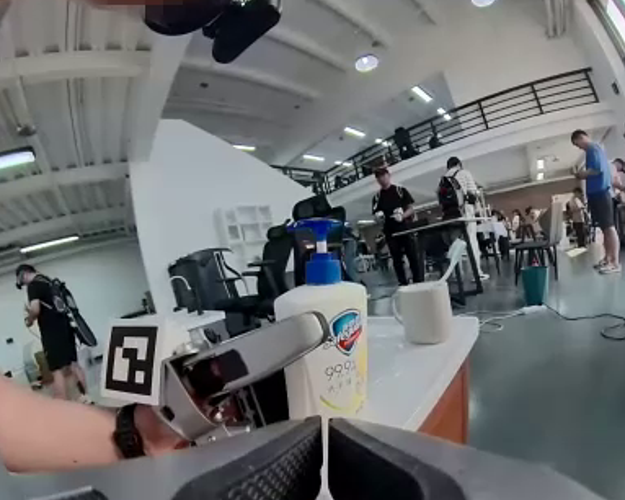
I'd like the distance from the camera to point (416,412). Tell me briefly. 0.21 m.
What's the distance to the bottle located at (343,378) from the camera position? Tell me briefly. I'd estimate 0.20 m.
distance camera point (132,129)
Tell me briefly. 2.25 m.
